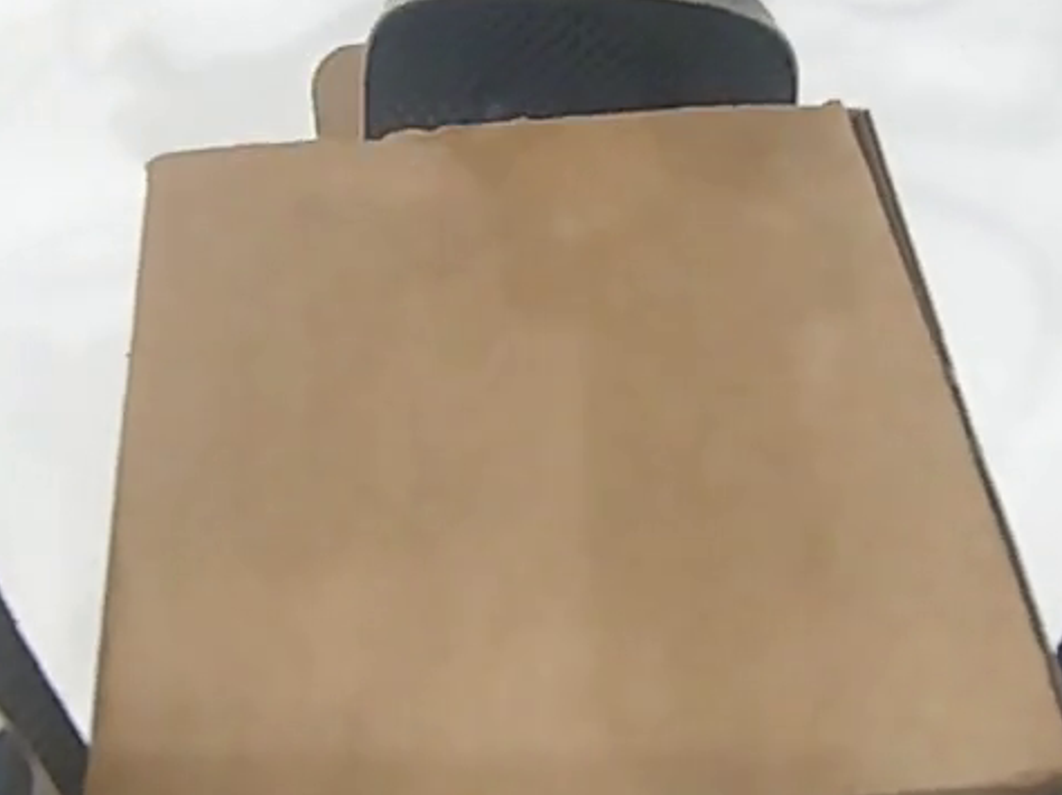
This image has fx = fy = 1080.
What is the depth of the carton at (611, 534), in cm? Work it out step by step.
Real size: about 8.2 cm
Opposite edges: (108, 578), (996, 501)
Size in the image = sqrt((996 - 108)^2 + (578 - 501)^2) = 891 px
Distance from the camera = focal length * real size / size in the image = 1080 * 8.2 / 891 = 9.9 cm
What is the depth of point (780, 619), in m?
0.09
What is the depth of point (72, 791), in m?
0.09
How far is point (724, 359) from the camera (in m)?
0.11
